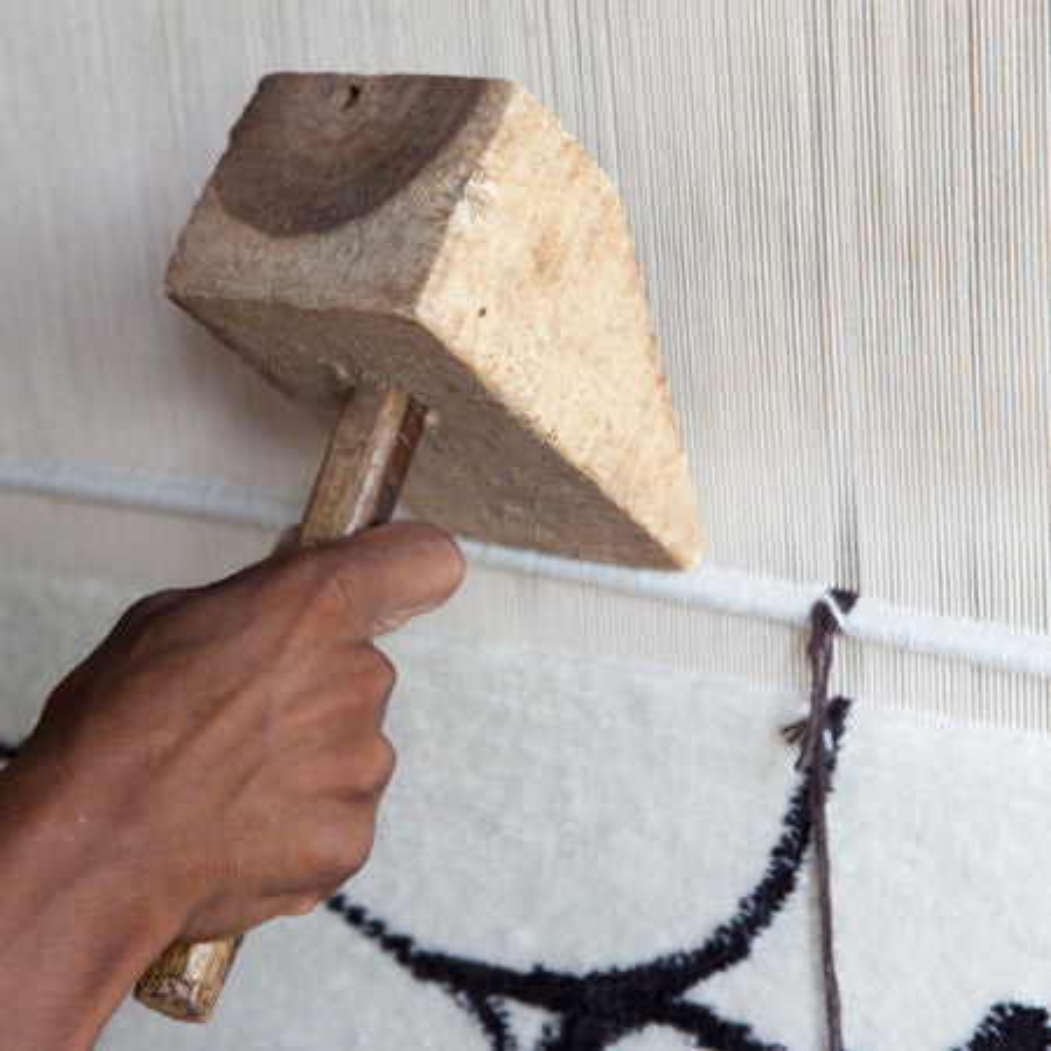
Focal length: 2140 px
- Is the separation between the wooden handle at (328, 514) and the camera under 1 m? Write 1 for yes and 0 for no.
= 1
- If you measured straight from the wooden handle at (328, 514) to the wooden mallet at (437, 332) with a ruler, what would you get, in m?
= 0.061
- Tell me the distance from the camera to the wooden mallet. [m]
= 0.500
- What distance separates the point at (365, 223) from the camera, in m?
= 0.516
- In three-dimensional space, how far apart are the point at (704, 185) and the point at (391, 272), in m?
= 0.107
